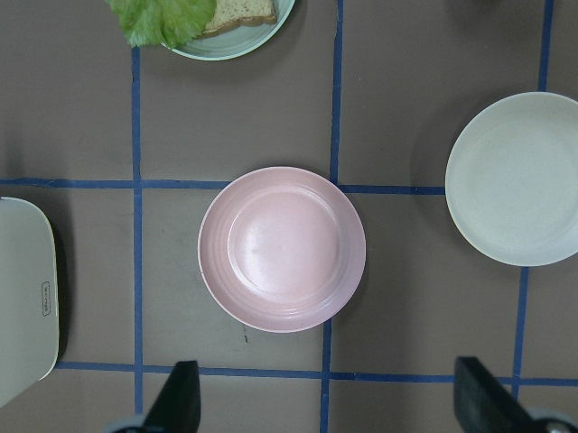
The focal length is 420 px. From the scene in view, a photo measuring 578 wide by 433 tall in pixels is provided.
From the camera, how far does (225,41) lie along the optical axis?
0.493 meters

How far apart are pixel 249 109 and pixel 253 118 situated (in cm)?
1.2

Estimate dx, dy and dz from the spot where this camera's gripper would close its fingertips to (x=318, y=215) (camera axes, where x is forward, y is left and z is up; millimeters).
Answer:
(356, -21, 61)

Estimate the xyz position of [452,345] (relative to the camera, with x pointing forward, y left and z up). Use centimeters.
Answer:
(53.0, -20.4, -16.1)

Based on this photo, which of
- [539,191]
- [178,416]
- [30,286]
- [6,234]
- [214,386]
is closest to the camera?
[178,416]

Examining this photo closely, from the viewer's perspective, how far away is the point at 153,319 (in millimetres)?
537

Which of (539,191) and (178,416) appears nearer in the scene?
(178,416)

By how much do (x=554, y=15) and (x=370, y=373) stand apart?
48.6 centimetres

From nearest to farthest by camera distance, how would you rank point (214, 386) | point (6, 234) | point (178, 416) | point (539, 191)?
1. point (178, 416)
2. point (6, 234)
3. point (539, 191)
4. point (214, 386)

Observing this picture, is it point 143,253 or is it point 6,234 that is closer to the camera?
point 6,234

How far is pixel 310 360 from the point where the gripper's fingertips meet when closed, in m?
0.398

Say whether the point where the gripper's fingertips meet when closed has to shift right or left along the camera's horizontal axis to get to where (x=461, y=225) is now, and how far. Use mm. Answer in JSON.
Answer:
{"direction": "right", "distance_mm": 186}

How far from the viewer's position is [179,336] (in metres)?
0.538

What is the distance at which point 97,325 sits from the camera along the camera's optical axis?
0.538 m

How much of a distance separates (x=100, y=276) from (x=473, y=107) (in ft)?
1.656

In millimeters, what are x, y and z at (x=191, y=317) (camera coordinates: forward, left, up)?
(536, 128, -128)

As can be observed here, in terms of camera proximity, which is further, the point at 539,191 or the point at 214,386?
the point at 214,386

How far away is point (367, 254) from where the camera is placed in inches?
20.59

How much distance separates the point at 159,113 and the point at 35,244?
0.683ft

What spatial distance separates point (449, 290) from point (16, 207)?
0.518m

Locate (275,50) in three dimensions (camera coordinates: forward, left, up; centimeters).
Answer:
(49.9, 2.0, 20.0)

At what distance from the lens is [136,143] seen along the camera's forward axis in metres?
0.514

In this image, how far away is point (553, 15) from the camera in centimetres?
48.7

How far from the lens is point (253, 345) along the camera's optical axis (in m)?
0.538

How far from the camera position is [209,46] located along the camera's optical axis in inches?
19.38

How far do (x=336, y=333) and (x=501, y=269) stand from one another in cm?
22.0

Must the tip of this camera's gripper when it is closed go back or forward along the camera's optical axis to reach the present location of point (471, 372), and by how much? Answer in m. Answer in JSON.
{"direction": "back", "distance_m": 0.027}
